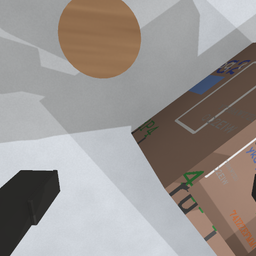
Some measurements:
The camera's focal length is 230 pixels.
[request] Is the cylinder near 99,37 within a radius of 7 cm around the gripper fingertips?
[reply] yes
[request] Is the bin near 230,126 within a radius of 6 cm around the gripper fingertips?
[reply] yes
